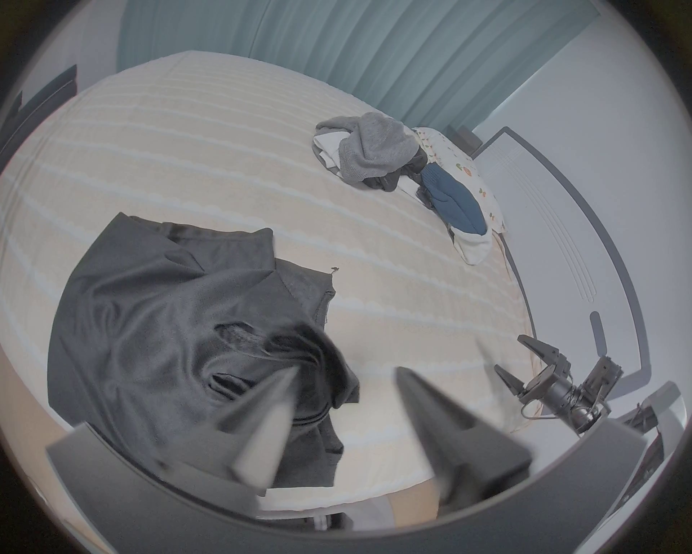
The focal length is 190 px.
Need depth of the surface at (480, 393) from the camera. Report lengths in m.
Around 0.273 m.
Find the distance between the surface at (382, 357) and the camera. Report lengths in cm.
About 21.9 cm.
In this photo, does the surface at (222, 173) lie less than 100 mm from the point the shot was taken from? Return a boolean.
False
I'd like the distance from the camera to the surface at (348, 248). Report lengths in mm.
The surface at (348, 248) sits about 265 mm away.
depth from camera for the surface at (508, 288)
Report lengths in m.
Close to 0.556 m.
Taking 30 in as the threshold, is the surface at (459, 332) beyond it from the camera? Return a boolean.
False
